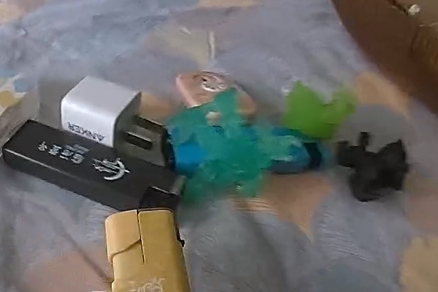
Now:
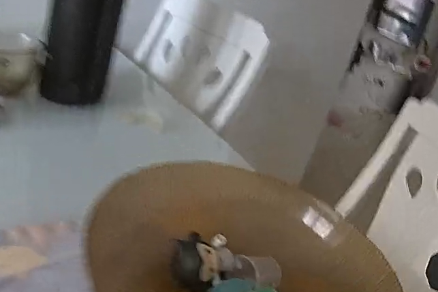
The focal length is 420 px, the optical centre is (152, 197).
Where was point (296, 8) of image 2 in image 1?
out of view
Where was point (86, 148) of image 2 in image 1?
out of view
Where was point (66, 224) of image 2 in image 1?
out of view
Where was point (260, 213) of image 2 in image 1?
out of view
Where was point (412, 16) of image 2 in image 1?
out of view
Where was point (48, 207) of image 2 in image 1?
out of view
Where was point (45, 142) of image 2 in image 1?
out of view
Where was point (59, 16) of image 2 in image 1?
out of view
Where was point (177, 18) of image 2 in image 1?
out of view
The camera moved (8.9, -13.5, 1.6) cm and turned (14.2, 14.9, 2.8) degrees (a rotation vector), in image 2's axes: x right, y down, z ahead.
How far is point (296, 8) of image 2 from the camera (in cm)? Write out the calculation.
In image 1: out of view, so can't triangulate
Depth ≈ 129.7 cm
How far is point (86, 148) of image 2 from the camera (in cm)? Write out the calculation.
In image 1: out of view, so can't triangulate
Depth ≈ 53.2 cm
